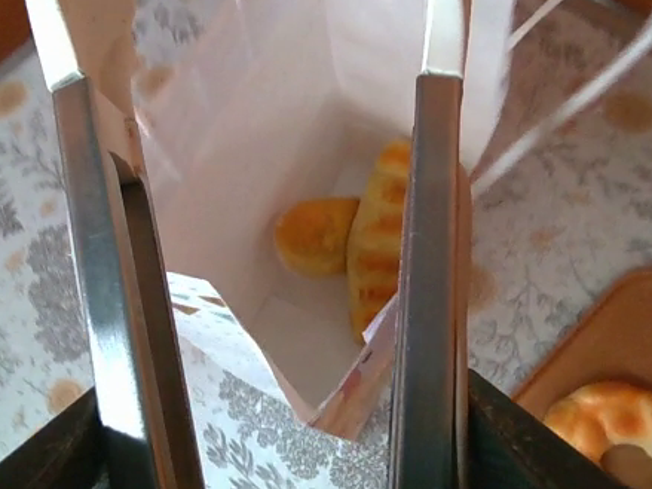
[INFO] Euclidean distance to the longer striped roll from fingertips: 29.9 centimetres
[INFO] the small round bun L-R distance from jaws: 2.4 centimetres right
